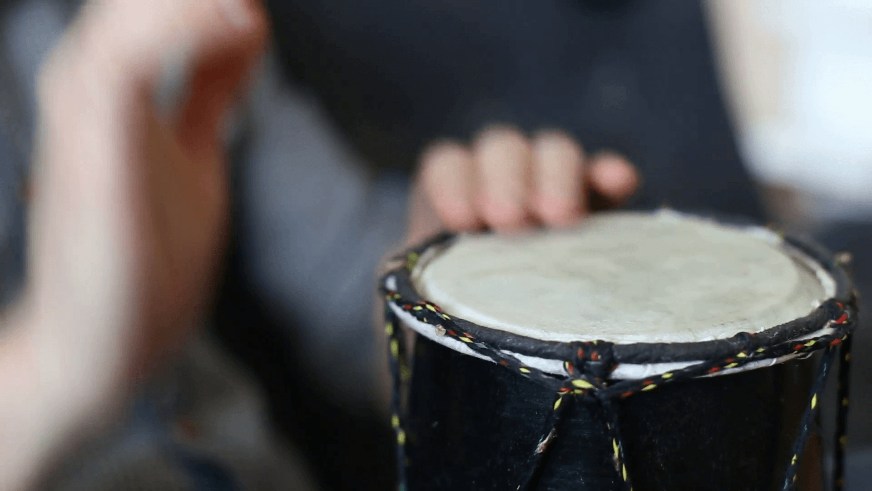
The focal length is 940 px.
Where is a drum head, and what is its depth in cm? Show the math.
Location: (625, 281)
Opposite edges: (413, 278), (831, 281)
Size in pixels = sqrt((831 - 413)^2 + (281 - 278)^2) = 418 px
Physical size: about 13.2 cm
Depth = focal length * physical size / size in pixels = 940 * 13.2 / 418 = 29.7 cm
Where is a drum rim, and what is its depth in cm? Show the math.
Location: (656, 350)
Opposite edges: (383, 291), (854, 308)
Size in pixels = sqrt((854 - 383)^2 + (308 - 291)^2) = 471 px
Physical size: about 13.1 cm
Depth = focal length * physical size / size in pixels = 940 * 13.1 / 471 = 26.1 cm
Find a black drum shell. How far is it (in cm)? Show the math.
Location: (653, 430)
Opposite edges: (405, 426), (814, 440)
Size in pixels = sqrt((814 - 405)^2 + (440 - 426)^2) = 409 px
Physical size: about 11.8 cm
Depth = focal length * physical size / size in pixels = 940 * 11.8 / 409 = 27.1 cm
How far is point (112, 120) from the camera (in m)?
0.360
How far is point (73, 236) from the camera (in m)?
0.375
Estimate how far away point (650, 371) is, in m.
0.255
